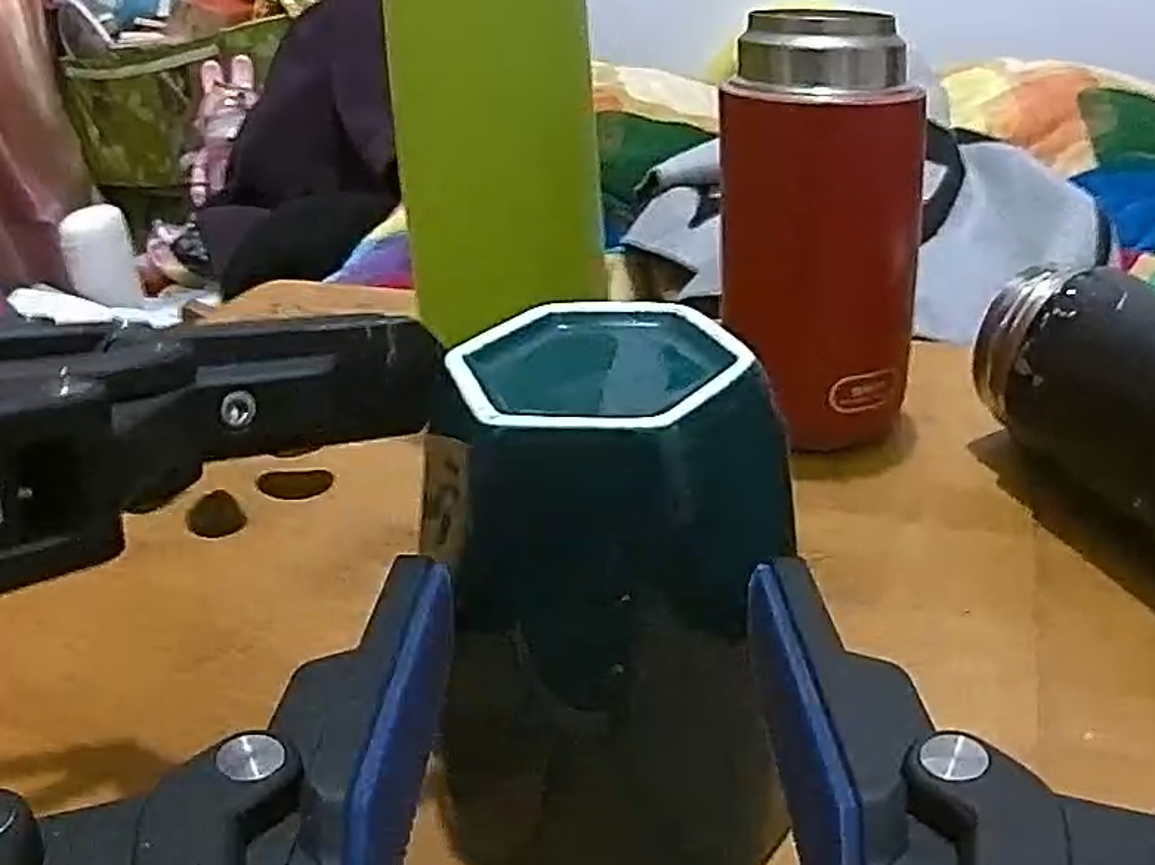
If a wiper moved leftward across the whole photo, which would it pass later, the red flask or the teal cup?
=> the teal cup
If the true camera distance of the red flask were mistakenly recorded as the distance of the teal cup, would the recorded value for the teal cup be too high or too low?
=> too high
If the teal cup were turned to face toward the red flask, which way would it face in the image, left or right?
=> right
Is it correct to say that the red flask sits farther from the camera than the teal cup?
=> yes
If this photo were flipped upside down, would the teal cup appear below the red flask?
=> no
